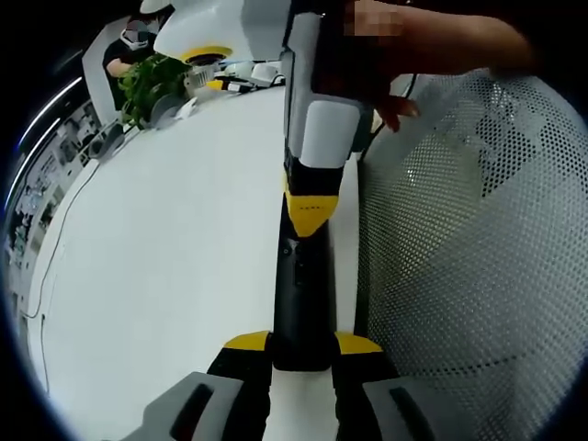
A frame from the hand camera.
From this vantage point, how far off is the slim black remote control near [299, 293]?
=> 12.5 cm
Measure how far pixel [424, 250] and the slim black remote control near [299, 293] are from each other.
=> 8.7 cm
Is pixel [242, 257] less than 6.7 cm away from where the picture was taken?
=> no
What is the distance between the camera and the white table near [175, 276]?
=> 14.5 cm
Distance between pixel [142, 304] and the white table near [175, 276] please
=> 5.1 cm
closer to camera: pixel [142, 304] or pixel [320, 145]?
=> pixel [320, 145]
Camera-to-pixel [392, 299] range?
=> 11.9 cm
